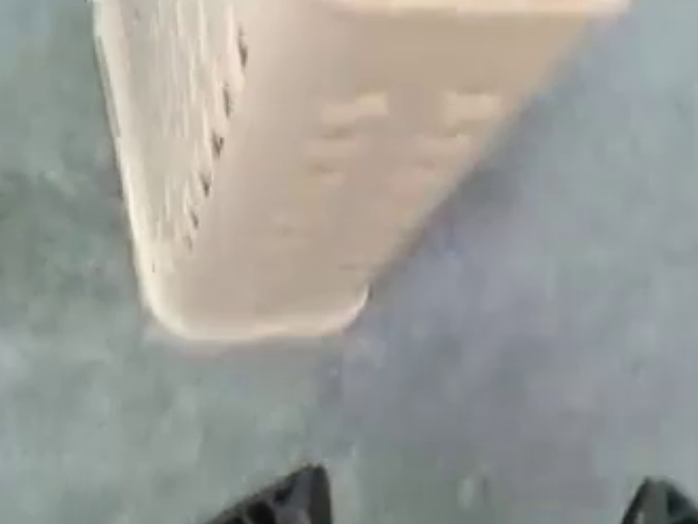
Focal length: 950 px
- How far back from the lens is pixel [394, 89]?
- 18.6 cm
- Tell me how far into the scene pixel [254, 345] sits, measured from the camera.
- 29.7 cm
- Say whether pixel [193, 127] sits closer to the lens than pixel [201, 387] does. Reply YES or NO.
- YES
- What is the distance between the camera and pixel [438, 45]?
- 17.4 cm
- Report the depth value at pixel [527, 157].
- 36.2 cm
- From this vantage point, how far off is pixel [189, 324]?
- 29.0 cm
